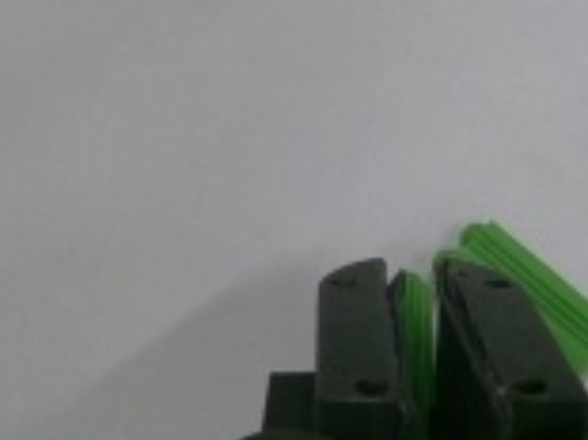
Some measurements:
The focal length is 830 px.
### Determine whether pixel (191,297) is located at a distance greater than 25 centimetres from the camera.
no

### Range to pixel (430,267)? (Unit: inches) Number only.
4.7

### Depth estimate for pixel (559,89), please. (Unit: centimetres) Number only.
13.2

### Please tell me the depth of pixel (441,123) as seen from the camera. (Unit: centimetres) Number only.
12.9

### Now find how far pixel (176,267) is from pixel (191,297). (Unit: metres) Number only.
0.005

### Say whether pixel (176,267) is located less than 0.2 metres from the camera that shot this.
yes

